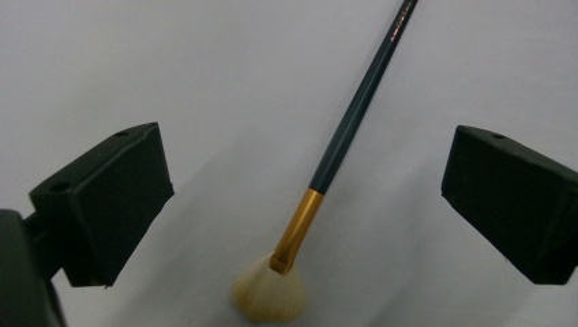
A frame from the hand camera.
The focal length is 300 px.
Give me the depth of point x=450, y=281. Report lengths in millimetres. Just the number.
122
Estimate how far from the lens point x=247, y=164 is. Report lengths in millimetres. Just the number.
125
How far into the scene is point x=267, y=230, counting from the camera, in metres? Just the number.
0.123
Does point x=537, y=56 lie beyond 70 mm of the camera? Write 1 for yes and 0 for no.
1
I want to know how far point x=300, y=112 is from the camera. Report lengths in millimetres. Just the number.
128
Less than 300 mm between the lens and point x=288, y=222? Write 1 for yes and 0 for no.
1
